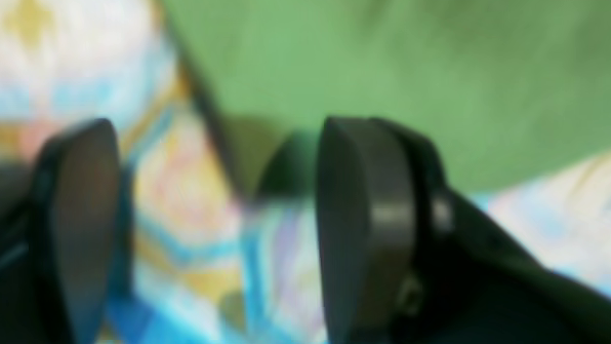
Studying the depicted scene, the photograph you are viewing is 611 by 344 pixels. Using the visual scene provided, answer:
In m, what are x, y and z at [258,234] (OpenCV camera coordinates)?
(-0.012, 0.015, 0.136)

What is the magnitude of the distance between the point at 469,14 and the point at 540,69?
28 mm

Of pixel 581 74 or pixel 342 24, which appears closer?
pixel 342 24

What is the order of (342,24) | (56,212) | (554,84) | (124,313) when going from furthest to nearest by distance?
(554,84) → (342,24) → (124,313) → (56,212)

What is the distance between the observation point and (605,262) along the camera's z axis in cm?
18.3

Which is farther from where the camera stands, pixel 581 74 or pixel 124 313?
pixel 581 74

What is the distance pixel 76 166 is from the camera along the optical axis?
9.0 centimetres

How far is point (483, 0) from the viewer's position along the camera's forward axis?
16.2 cm

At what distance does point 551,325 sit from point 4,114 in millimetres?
107

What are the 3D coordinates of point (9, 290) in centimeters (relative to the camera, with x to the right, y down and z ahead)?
(-4.5, 1.8, 8.0)

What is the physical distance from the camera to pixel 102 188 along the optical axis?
10.1 centimetres

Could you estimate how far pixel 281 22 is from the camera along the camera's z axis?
0.138 m

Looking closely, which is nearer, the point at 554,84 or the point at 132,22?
the point at 132,22

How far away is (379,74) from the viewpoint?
149 millimetres

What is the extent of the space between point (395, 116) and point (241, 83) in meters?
0.043

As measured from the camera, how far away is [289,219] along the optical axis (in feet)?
0.458

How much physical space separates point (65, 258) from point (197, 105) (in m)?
0.055

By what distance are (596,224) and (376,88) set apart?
0.085 meters

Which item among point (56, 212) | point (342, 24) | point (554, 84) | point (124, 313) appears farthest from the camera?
point (554, 84)

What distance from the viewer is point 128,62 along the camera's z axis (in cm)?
12.4

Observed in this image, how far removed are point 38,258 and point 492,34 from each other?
0.440 feet

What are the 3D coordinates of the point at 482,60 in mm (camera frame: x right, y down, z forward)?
(48, -31, 163)

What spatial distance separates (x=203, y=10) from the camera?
0.426 feet
